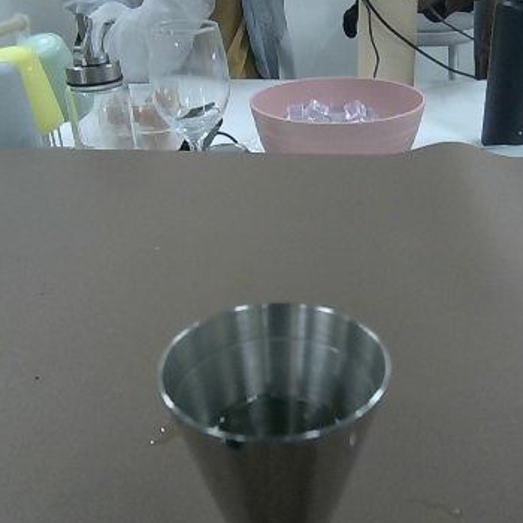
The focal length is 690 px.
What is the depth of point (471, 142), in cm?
92.6
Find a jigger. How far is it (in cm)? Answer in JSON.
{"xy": [271, 386], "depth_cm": 16.6}
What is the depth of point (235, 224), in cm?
47.3
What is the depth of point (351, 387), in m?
0.158
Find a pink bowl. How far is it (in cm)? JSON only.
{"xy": [368, 138], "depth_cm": 70.1}
